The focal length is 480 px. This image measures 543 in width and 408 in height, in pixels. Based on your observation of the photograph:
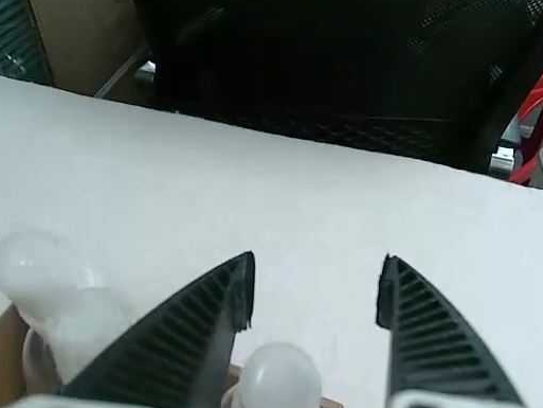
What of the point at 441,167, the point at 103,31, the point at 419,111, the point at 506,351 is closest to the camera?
the point at 506,351

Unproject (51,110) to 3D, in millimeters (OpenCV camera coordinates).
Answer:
(-192, -82, 422)

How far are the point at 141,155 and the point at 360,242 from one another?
18.6 cm

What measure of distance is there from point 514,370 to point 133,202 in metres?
0.263

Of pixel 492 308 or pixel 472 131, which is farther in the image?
pixel 472 131

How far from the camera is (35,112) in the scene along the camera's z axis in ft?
1.374

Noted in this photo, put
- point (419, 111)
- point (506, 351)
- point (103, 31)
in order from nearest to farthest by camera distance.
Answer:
point (506, 351) → point (419, 111) → point (103, 31)

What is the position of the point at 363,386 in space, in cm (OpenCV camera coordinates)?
(4.9, 9.6, 25.7)

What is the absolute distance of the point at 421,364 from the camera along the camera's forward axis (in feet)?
0.298

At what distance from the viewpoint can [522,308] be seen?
295 millimetres

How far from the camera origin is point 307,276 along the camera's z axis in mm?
306

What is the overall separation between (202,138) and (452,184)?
0.668 feet

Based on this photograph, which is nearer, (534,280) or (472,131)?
(534,280)

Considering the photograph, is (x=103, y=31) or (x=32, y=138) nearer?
(x=32, y=138)

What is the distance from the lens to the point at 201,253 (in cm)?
31.6

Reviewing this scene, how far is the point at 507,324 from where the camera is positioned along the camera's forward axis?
286 mm

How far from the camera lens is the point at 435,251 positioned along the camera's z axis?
324 millimetres

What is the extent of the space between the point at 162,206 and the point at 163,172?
0.036 meters

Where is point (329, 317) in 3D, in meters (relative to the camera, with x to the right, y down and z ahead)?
(0.034, 0.067, 0.285)

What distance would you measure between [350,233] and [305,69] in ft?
0.746

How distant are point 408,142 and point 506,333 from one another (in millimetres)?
285

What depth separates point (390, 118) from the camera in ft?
1.677

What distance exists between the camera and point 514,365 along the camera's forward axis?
0.882ft
